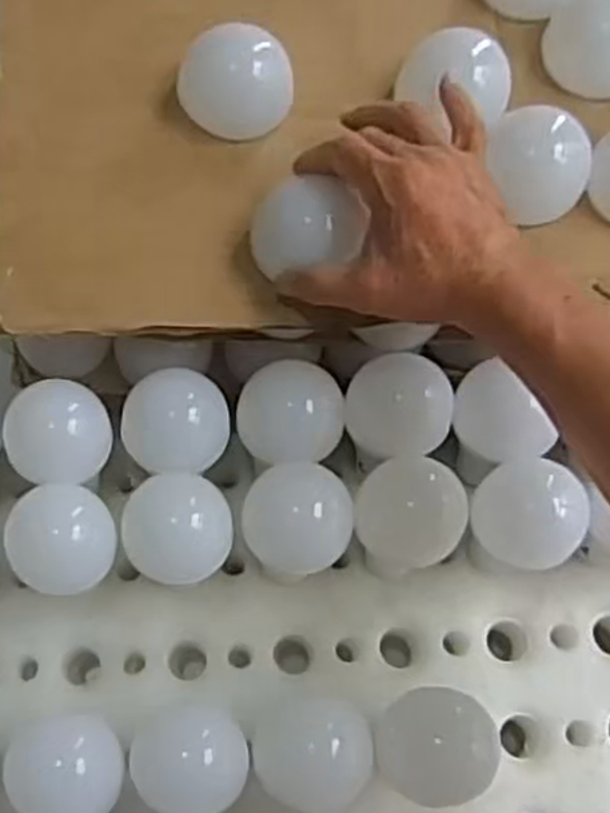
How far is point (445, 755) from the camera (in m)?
0.493
